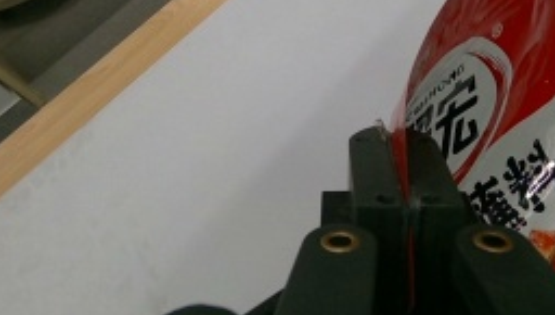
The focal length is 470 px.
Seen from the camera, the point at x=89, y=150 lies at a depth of 0.40 meters.
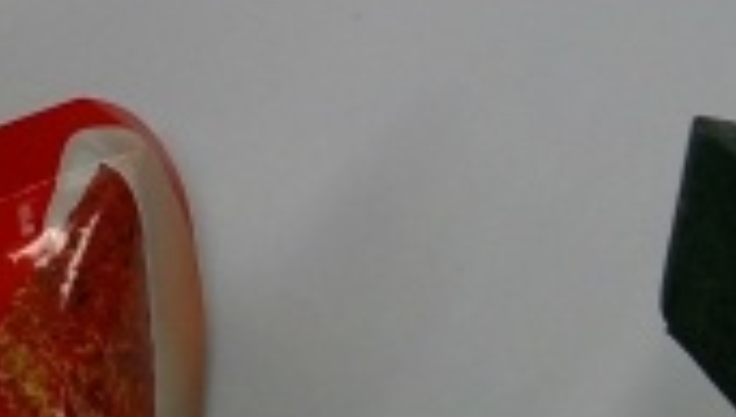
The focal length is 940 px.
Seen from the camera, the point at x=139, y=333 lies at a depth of 0.13 meters.
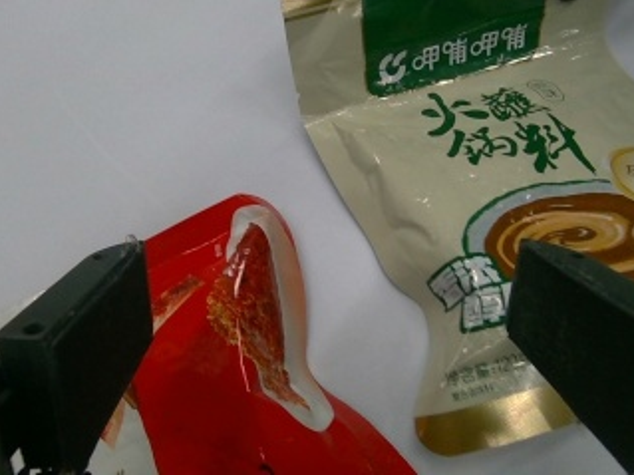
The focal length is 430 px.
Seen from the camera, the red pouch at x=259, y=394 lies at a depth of 0.10 meters.
